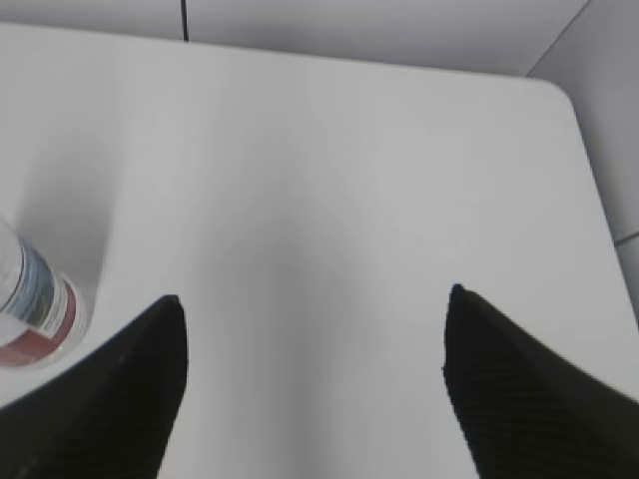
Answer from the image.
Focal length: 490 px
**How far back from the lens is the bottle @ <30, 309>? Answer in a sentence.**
Looking through the camera, the bottle @ <30, 309> is about 23.9 cm away.

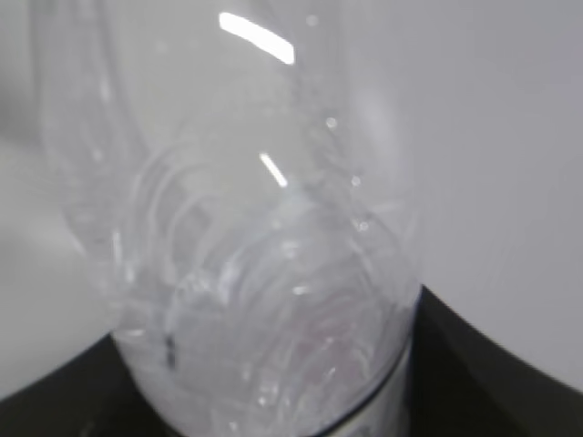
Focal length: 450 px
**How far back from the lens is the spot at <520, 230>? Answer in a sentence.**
Looking through the camera, the spot at <520, 230> is about 27.7 cm away.

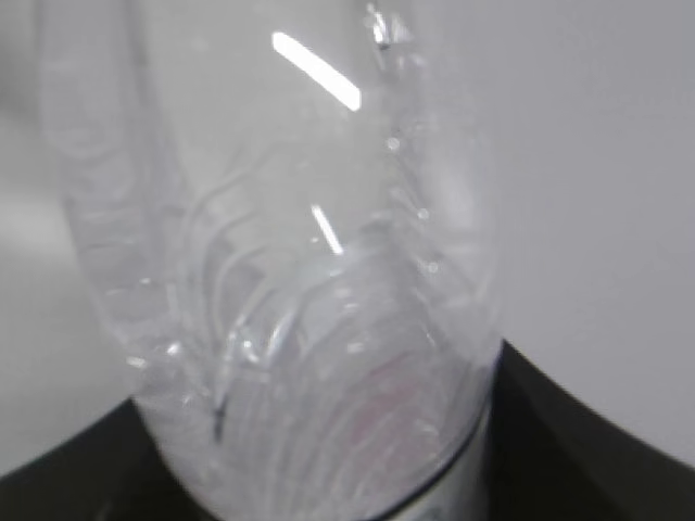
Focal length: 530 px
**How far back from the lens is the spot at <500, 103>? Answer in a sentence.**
Looking through the camera, the spot at <500, 103> is about 31.0 cm away.

